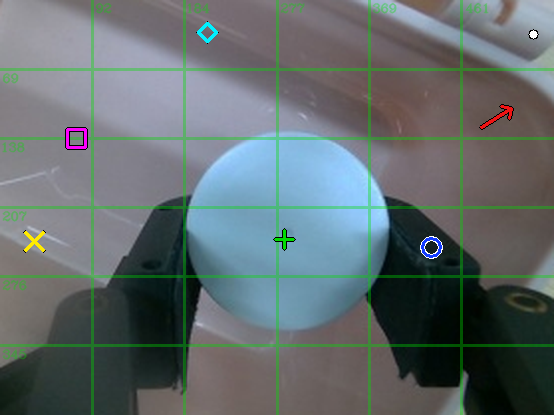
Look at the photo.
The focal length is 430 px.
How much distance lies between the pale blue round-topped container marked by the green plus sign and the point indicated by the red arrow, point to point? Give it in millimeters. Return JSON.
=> {"estimate_mm": 62}
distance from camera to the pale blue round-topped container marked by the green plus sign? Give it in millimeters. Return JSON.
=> {"estimate_mm": 84}
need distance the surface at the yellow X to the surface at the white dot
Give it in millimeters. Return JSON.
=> {"estimate_mm": 235}
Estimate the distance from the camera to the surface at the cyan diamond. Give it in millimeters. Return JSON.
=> {"estimate_mm": 202}
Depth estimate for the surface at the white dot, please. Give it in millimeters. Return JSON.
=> {"estimate_mm": 81}
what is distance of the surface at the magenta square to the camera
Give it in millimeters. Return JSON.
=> {"estimate_mm": 214}
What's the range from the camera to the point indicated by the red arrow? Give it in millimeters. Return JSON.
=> {"estimate_mm": 102}
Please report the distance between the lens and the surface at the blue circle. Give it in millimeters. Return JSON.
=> {"estimate_mm": 80}
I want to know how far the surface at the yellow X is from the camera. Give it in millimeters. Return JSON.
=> {"estimate_mm": 226}
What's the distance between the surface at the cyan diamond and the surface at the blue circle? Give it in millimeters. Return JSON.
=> {"estimate_mm": 163}
